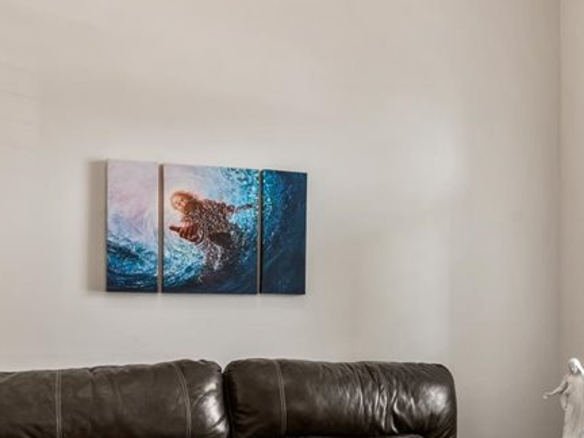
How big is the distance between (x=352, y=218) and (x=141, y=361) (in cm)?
128

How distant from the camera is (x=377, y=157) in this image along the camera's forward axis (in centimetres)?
421

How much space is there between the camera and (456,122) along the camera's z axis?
438 centimetres

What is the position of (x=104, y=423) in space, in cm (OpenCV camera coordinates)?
(-73, 80, 306)

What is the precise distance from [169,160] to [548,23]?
232 cm

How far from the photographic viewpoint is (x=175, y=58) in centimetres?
393

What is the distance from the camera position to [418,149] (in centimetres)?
429

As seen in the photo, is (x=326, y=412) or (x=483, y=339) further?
(x=483, y=339)

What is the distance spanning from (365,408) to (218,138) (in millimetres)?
1475

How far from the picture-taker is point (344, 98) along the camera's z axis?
13.8 feet

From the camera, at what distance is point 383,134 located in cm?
424

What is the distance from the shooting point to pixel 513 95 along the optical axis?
14.8 feet

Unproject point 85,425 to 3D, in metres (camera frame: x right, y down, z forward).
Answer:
(-0.79, 0.80, 3.04)

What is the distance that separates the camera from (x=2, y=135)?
363 cm

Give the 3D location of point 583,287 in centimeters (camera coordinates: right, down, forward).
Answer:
(159, 38, 425)

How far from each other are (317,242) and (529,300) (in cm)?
130

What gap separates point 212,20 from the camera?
4028 mm

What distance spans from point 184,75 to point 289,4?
0.67 meters

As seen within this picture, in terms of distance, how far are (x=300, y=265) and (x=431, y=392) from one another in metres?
0.90

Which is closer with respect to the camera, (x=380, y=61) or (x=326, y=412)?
(x=326, y=412)
